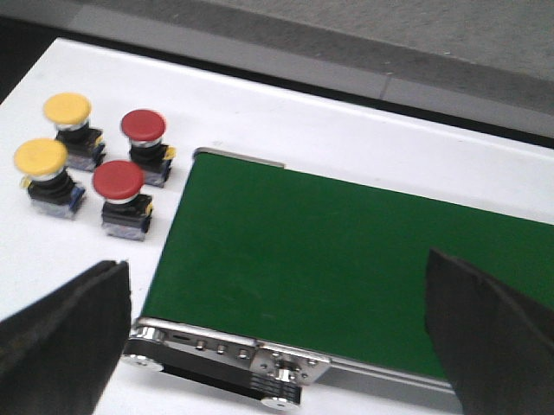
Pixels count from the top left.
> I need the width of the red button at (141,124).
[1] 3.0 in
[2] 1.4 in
2
